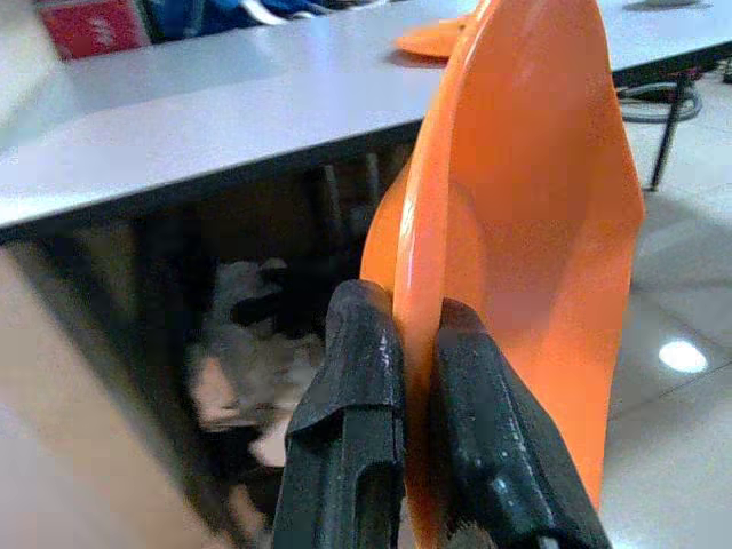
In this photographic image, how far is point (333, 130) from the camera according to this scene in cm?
40.1

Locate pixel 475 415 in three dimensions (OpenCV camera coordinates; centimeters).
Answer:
(1.4, 1.9, 6.3)

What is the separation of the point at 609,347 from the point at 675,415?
37.07 inches

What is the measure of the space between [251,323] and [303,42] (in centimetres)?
52.3

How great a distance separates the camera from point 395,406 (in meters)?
0.062

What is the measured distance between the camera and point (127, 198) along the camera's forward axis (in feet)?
1.096

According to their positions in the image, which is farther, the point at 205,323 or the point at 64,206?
the point at 205,323

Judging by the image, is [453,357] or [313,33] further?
[313,33]

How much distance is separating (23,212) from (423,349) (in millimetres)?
360

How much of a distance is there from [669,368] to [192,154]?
1.091 m

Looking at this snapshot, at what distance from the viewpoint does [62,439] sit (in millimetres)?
602

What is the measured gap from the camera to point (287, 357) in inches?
33.61

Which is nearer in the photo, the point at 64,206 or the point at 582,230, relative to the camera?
the point at 582,230

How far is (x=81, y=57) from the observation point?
0.905 m

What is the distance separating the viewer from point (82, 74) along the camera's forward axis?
78.4 cm

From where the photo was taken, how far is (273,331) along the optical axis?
90.8cm

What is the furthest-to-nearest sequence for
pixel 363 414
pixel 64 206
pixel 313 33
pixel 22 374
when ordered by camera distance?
pixel 313 33 > pixel 22 374 > pixel 64 206 > pixel 363 414

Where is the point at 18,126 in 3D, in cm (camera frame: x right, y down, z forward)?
(-41.2, -16.9, 53.9)

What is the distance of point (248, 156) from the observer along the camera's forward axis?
371mm

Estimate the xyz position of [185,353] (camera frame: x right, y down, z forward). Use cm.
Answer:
(-35.2, 15.6, 87.8)

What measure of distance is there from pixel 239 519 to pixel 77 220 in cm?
67.7

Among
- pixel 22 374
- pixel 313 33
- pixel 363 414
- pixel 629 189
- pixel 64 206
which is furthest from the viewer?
pixel 313 33
